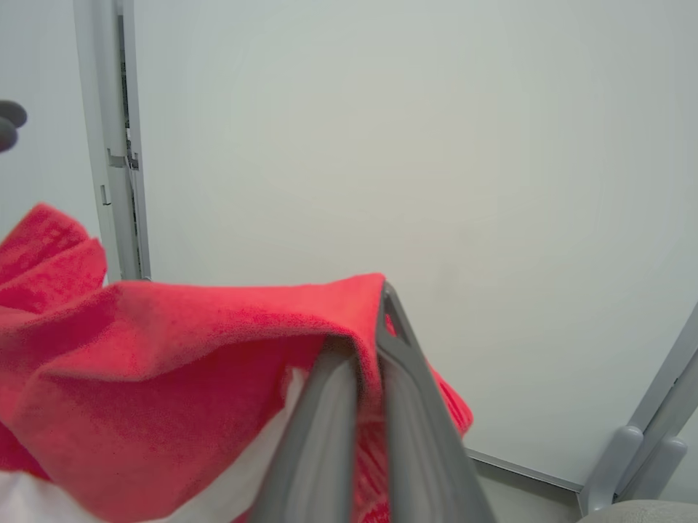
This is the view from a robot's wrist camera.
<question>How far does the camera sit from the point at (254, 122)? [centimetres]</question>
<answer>58.8 cm</answer>
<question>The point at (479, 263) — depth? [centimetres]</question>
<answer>55.0 cm</answer>
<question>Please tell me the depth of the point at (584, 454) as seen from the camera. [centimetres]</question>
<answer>59.3 cm</answer>
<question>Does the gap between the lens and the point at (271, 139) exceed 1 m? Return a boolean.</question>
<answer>false</answer>
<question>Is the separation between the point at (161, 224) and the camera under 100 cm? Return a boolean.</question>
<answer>true</answer>
